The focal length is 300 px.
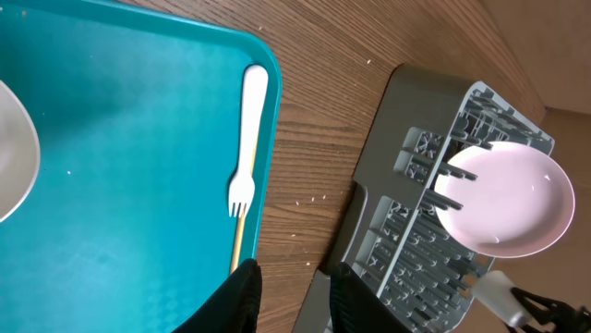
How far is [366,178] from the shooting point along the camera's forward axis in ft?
1.359

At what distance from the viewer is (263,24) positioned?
272 millimetres

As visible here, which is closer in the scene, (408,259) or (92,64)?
(92,64)

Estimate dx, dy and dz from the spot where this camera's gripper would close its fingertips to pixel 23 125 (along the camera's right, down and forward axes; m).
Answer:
(-0.159, -0.058, 0.079)

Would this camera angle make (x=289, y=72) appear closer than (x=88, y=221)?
No

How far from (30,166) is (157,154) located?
3.60 inches

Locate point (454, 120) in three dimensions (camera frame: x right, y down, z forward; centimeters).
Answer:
(17.8, -5.2, 33.6)

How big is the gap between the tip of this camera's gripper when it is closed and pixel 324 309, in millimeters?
394

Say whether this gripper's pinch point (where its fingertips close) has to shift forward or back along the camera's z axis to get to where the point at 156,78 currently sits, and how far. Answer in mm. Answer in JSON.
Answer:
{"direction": "forward", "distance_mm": 139}

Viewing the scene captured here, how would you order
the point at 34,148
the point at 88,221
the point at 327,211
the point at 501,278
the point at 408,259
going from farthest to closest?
the point at 501,278 → the point at 408,259 → the point at 327,211 → the point at 88,221 → the point at 34,148

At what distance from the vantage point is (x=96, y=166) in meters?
0.231

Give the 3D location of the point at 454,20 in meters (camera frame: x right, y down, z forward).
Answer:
(0.233, -0.215, 0.437)

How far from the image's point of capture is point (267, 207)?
1.170ft

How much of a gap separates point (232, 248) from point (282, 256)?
88 millimetres

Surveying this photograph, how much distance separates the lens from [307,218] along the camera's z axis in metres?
0.406

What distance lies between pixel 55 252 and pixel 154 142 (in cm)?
11.5

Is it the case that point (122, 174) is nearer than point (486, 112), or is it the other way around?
point (122, 174)

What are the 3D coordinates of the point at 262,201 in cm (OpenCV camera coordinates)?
(-3.7, 3.7, 32.6)

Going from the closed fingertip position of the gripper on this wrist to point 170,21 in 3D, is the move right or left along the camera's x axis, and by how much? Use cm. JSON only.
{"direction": "left", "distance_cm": 9.0}

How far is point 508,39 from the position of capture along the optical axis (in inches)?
20.93

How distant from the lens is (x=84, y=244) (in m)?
0.246

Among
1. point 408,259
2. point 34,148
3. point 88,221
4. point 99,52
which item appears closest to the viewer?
point 34,148

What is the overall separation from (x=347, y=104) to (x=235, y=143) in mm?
156

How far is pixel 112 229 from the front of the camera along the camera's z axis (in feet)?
0.839

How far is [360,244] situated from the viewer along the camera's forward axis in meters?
0.410

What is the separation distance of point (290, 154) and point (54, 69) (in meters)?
0.221

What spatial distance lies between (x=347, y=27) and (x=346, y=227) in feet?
0.879
